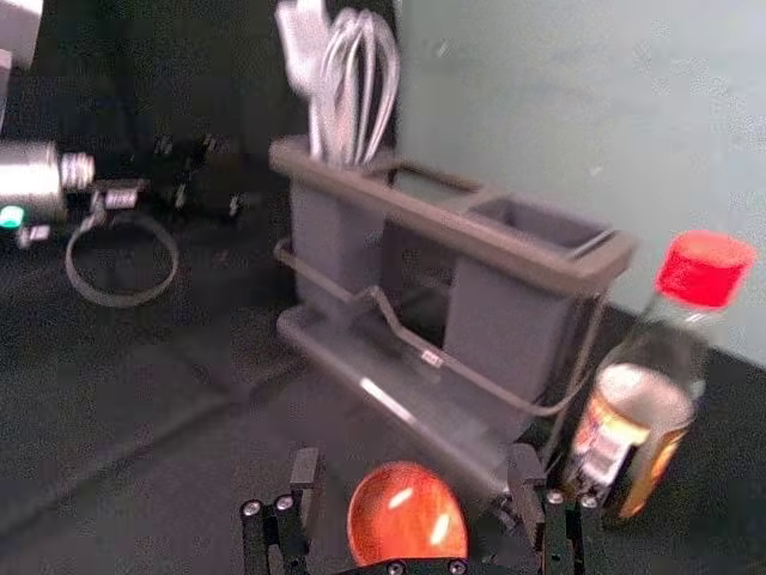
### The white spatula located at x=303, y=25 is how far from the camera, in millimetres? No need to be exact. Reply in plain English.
The camera is 287 mm from the white spatula located at x=303, y=25.

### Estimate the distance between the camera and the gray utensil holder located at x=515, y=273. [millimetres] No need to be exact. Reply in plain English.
It's roughly 225 mm from the lens.

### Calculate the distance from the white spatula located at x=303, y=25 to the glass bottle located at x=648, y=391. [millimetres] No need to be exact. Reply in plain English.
About 280 mm, straight-line.

